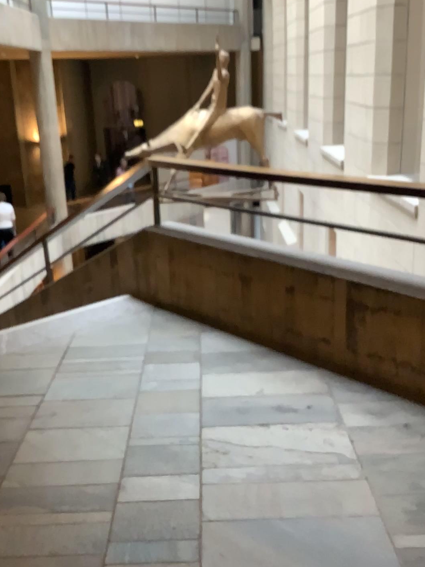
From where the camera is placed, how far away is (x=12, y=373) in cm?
342

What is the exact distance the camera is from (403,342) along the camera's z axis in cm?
291

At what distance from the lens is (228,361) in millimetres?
3436

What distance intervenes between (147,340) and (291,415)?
1.19 meters

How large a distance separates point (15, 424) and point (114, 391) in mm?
497

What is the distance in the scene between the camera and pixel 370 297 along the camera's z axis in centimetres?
299

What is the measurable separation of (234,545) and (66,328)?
2.24 metres

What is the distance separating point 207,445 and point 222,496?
1.10 feet

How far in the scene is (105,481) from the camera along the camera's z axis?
2461 mm

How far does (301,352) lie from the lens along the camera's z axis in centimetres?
338

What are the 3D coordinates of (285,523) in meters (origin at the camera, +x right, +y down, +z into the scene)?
(0.24, 0.79, 2.20)

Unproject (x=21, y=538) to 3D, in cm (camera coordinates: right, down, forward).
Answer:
(-64, 85, 218)

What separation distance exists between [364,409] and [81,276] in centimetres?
265

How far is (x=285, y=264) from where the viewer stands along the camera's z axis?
334 centimetres

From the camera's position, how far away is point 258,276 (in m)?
3.51

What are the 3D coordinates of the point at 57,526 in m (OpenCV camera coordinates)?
(-0.53, 0.83, 2.23)

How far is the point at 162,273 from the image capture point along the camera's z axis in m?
4.17
